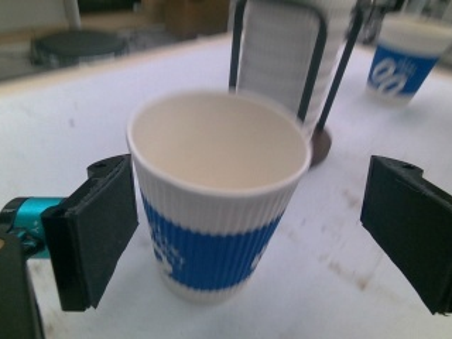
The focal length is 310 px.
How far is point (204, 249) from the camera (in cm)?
12.3
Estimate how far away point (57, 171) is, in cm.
23.5
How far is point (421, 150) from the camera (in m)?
0.312
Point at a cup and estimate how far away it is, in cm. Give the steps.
Location: (218, 144)
Endpoints: (206, 93), (250, 274)
Size in pixels = sqrt((250 - 206)^2 + (274 - 93)^2) = 186 px
True size: about 9.4 cm
Distance from the camera = focal length * true size / size in pixels = 310 * 9.4 / 186 = 15.7 cm
